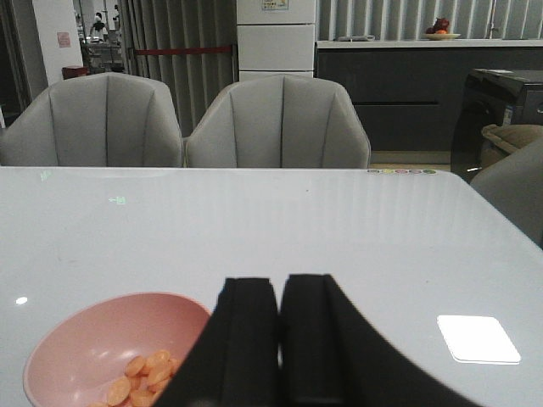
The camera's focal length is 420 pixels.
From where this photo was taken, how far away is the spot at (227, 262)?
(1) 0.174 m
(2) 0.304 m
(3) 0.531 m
3
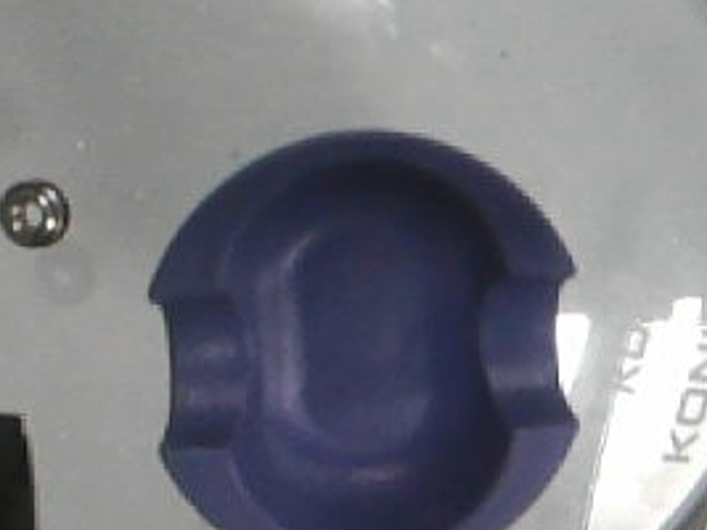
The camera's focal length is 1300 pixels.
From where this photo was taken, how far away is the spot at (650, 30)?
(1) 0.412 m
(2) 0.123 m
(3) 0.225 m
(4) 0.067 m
3
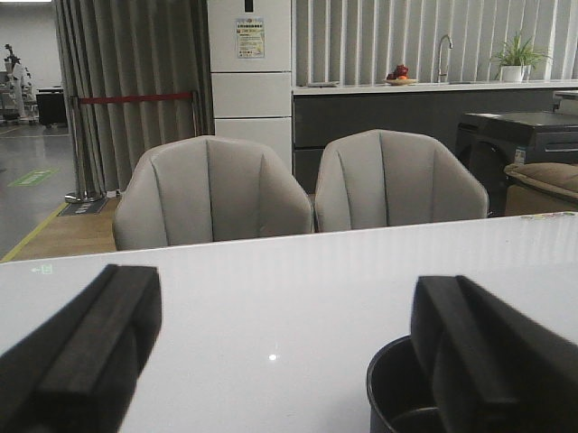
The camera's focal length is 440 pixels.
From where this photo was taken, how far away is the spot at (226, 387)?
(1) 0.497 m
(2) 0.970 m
1
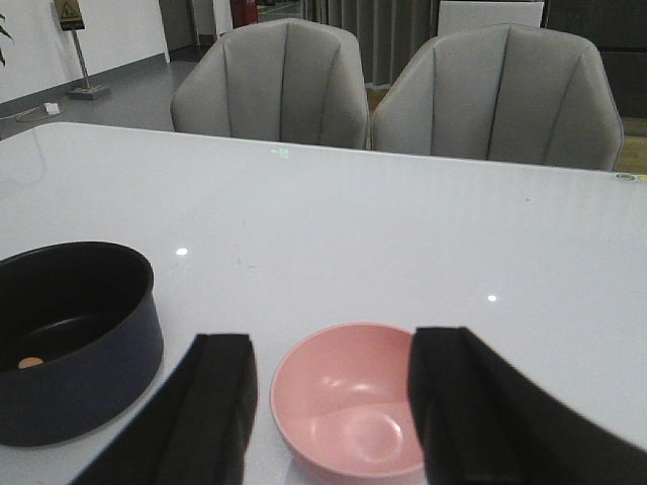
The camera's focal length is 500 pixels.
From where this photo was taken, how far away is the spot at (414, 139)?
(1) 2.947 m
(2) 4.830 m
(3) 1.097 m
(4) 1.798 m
3
